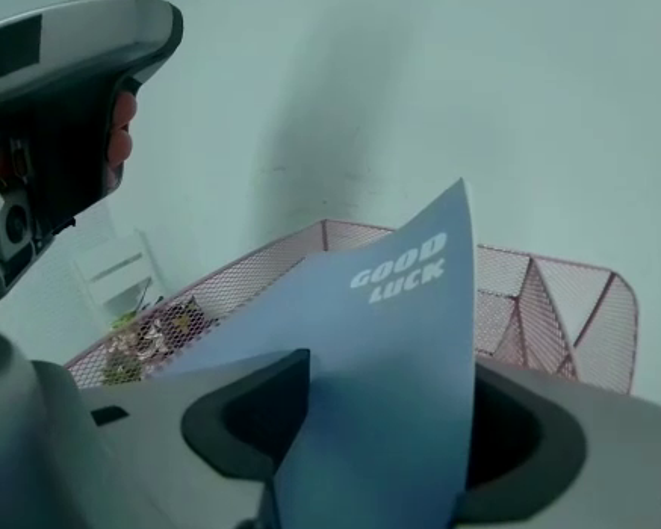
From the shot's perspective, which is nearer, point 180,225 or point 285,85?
point 285,85

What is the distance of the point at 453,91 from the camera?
0.787 ft

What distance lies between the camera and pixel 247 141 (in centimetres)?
47.1

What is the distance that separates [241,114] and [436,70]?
41.7 centimetres

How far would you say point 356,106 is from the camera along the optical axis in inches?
12.78

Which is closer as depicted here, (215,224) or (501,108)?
(501,108)

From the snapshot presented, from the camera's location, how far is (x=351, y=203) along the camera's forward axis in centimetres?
40.7

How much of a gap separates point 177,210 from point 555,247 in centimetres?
101.9

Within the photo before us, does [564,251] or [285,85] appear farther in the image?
[285,85]

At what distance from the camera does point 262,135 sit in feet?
1.46

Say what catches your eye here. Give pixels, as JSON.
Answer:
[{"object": "pink mesh desk organizer", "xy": [557, 309]}, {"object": "blue notebook", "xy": [398, 318]}]

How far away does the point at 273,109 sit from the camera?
404mm

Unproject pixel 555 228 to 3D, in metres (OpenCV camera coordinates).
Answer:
(0.336, -0.048, 0.239)

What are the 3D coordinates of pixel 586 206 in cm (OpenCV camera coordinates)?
(36.8, -7.9, 19.9)

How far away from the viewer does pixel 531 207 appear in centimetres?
25.0

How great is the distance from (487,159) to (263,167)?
0.43 metres

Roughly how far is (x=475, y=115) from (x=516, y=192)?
0.13 m

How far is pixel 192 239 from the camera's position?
29.56 inches
